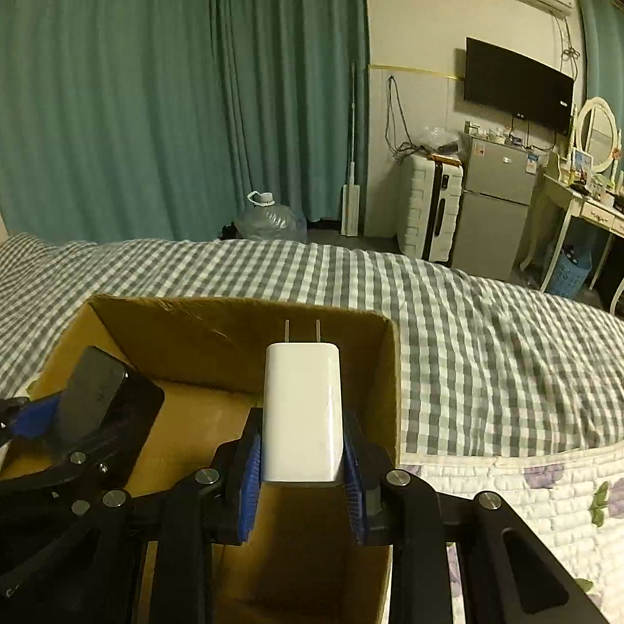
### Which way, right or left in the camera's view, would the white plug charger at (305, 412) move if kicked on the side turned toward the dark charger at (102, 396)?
Right.

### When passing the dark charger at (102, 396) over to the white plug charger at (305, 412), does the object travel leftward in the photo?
No.

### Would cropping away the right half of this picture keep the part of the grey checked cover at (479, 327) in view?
No.

